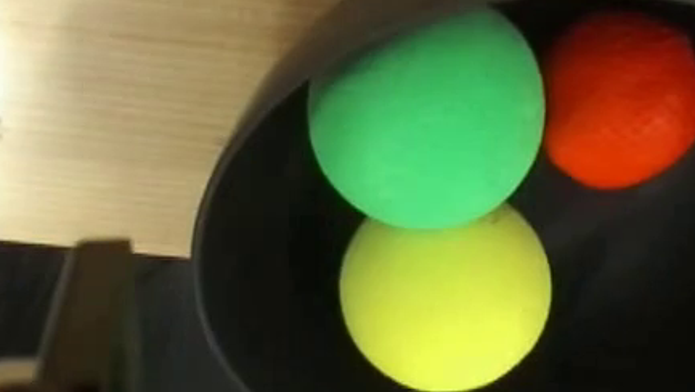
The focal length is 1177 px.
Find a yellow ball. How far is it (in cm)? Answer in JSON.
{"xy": [444, 302], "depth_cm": 30.8}
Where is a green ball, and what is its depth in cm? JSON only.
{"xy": [430, 117], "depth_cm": 26.4}
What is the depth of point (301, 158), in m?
0.330
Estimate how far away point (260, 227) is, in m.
0.326
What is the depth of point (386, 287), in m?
0.313
